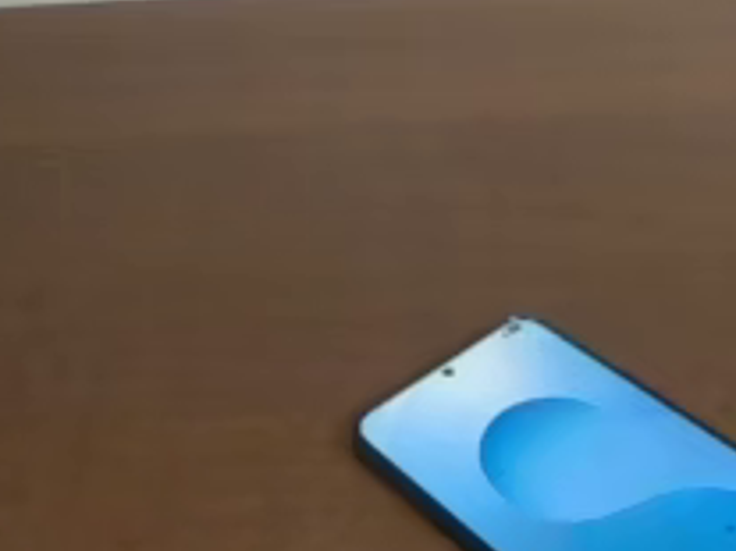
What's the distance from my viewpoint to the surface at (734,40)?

The surface at (734,40) sits 54.6 cm from the camera.

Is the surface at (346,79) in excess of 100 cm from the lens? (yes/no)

no

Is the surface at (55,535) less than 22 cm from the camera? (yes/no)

no

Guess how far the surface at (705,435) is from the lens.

The estimated depth of the surface at (705,435) from the camera is 33.0 cm.

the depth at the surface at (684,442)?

From where the picture was taken, the surface at (684,442) is about 32.8 cm away.

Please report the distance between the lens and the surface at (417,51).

The surface at (417,51) has a depth from the camera of 55.2 cm.

